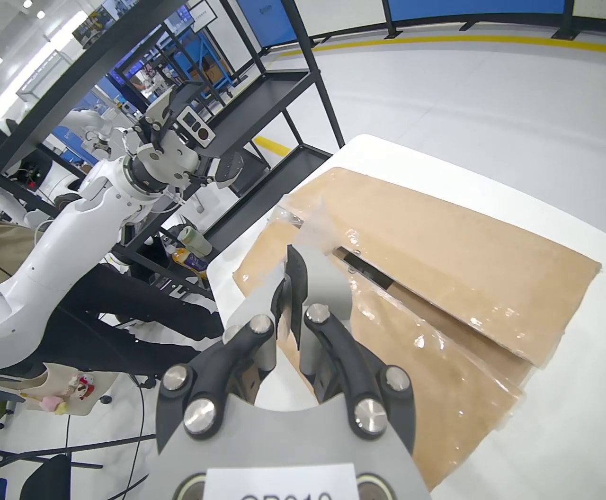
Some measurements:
depth of the black rack located at (264,98)
Tell me briefly.

It's roughly 0.77 m from the lens.

Looking at this photo, what's the depth of the spot at pixel (262,156)? Tell me briefly.

It's roughly 1.85 m from the lens.

I'm trying to figure out if the spot at pixel (394,7) or the spot at pixel (110,398) is closer to the camera. Which? Tell me briefly.

Pretty sure it's the spot at pixel (110,398).

I'd like to know the distance between the spot at pixel (343,61) and the black rack located at (264,98). Tell me briefly.

They're about 2.25 m apart.

quick q: the spot at pixel (121,454) farther from cam than the spot at pixel (128,215)?

Yes.

What's the distance between the spot at pixel (128,215) and the spot at pixel (110,398)? Tell me briefly.

Just about 1.59 m.

Length of the straight line joining the spot at pixel (121,454) and the spot at pixel (394,7)? Tell me briefly.

About 3.88 m.

